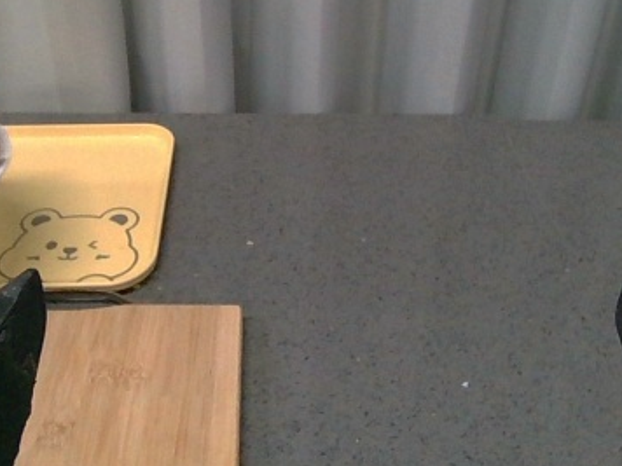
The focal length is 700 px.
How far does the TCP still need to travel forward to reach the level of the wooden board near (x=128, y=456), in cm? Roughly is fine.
Approx. 16 centimetres.
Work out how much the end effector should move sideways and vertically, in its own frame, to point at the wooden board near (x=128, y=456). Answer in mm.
Go 78 millimetres to the left and 265 millimetres down.
